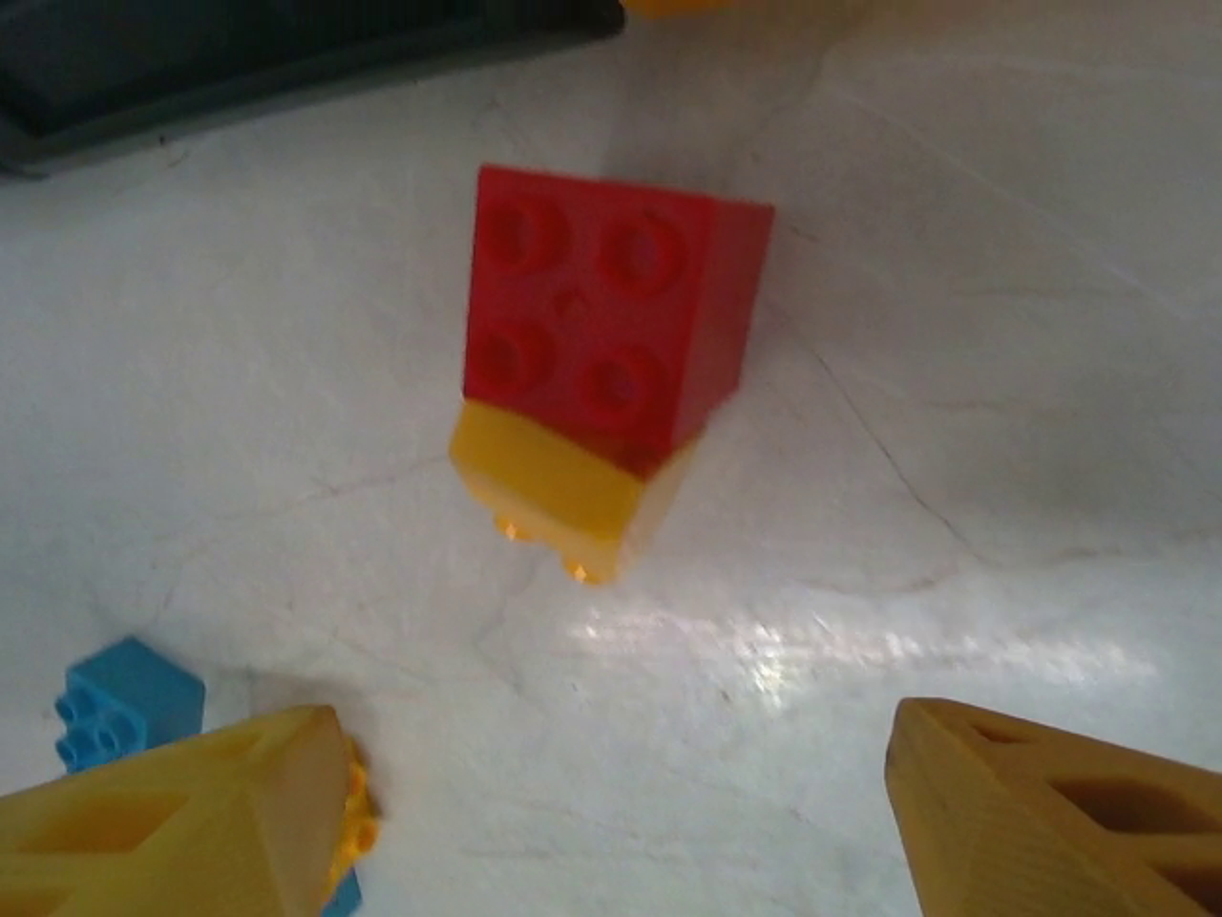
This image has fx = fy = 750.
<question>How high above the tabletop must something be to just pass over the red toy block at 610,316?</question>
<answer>1.6 in</answer>
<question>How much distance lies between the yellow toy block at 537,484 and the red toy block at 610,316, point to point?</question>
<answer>1.2 in</answer>
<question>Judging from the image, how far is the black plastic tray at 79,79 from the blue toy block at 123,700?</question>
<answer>6.2 in</answer>
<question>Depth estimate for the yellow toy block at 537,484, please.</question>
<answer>4.5 in</answer>
